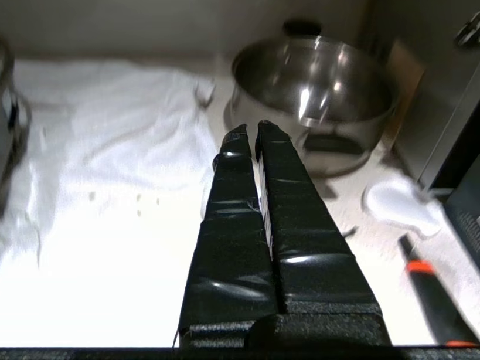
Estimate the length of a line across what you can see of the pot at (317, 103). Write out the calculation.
Real size ≈ 24.6 cm
Edges: (234, 60), (380, 136)
Apparent size = √((380 - 234)² + (136 - 60)²) = 165 px
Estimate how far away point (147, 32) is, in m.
0.737
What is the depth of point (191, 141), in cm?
61.3
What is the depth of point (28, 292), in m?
0.410
